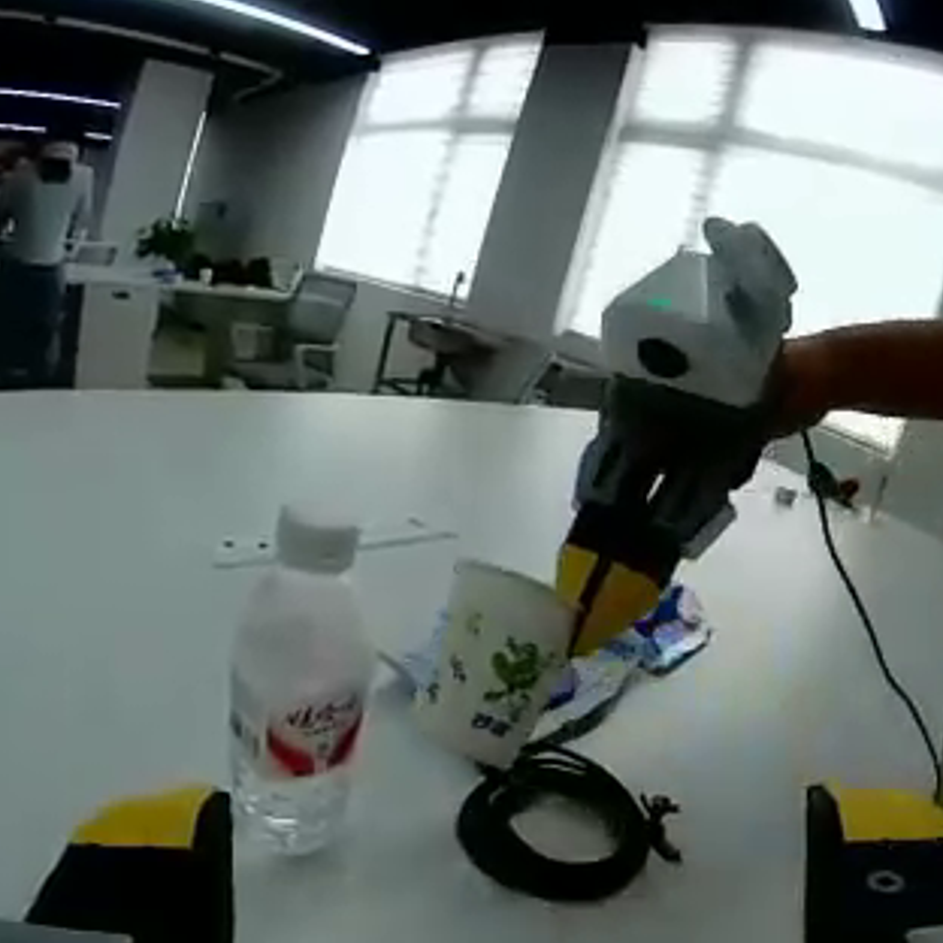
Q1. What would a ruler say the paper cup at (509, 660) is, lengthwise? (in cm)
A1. About 8.4 centimetres, I think.

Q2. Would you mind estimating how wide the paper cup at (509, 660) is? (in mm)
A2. Around 53 millimetres across.

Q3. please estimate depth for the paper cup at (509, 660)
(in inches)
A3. It's 10.5 inches away.

